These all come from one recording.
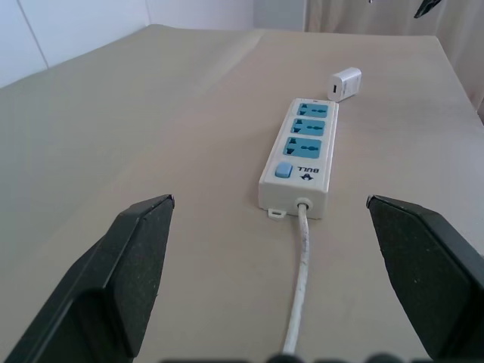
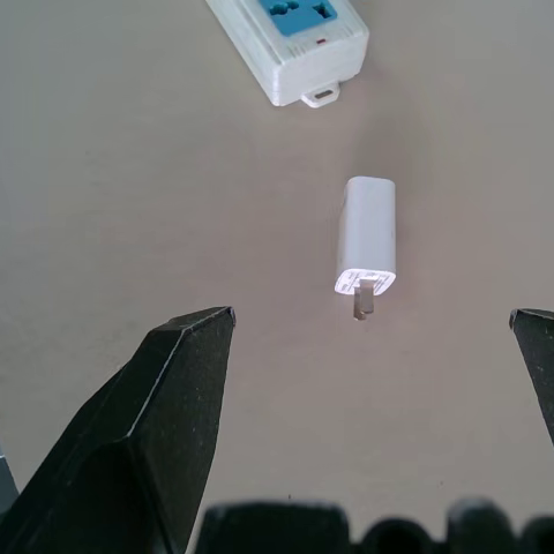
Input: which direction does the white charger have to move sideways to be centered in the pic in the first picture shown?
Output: left
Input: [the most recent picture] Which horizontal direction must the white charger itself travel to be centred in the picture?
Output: left
